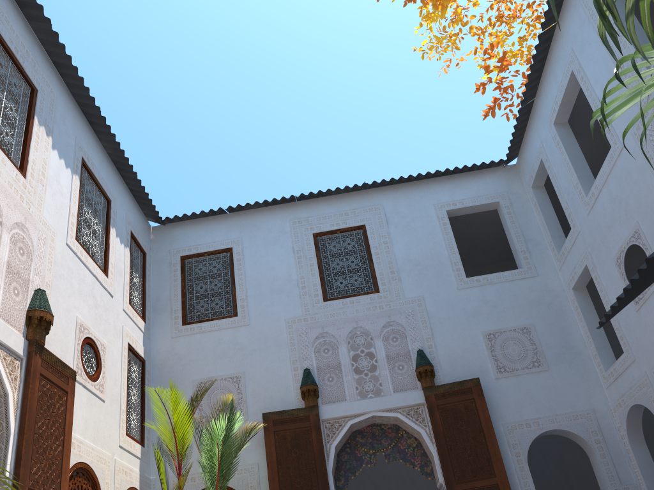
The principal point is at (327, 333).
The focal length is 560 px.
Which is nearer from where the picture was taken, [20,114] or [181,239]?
[20,114]

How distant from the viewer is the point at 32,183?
4.22m

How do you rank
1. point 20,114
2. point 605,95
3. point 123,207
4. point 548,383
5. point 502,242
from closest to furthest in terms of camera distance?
point 605,95, point 20,114, point 548,383, point 123,207, point 502,242

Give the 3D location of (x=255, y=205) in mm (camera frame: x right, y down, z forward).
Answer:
(-896, -1607, 7041)

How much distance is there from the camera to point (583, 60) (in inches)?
195

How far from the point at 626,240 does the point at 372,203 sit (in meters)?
3.05

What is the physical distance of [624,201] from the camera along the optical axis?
15.3ft

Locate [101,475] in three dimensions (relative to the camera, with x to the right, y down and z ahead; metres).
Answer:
(-1.83, 1.16, 4.56)

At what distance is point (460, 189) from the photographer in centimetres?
687

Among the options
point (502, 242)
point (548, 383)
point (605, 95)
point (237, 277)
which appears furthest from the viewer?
point (502, 242)

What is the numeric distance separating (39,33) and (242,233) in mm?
2865

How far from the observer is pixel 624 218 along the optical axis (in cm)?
471

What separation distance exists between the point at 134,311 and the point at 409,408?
306cm

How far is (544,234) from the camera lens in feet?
21.2

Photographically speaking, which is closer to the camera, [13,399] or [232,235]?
[13,399]

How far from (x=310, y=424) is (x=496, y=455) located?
1.82m

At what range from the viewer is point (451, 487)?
17.2 feet

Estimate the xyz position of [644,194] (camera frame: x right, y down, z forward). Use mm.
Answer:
(2480, -1081, 4367)

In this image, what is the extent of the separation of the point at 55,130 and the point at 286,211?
2.84 metres

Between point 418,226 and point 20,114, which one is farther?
point 418,226

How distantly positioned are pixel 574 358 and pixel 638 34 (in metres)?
2.96

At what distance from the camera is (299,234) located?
6785 mm

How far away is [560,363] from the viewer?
576 centimetres
